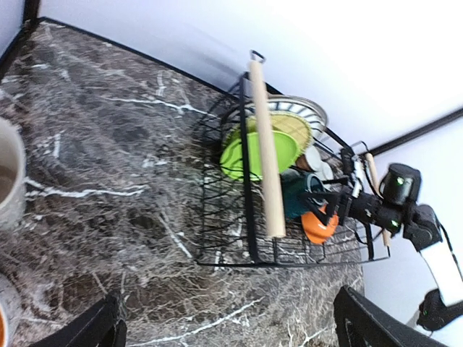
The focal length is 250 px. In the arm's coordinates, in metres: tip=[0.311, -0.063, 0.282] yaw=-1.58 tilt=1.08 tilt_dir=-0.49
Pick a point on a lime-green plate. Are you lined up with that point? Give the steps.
Lime-green plate: pixel (286, 146)
Spot straight below the gripper: (98, 287)
Offset right in the image ≈ 0.264 m
Offset up in the image ≈ 0.262 m
Image right, in the arm's axes = (cos(yaw), sin(yaw)) = (cos(-1.58), sin(-1.58)) = (-0.009, -1.000)
Image up, in the arm's axes = (-sin(yaw), cos(yaw)) = (1.000, -0.009)
Move = offset right × image right + offset up × image up = 0.264 × (-0.009, -1.000) + 0.262 × (1.000, -0.009) = (0.260, -0.266) m
New position = tip + move = (0.311, -0.063) + (0.260, -0.266) = (0.571, -0.329) m
Length of the move = √(0.260² + (-0.266)²) = 0.372 m
Lined up (within 0.02 m)? 0.372 ≥ 0.02, so no
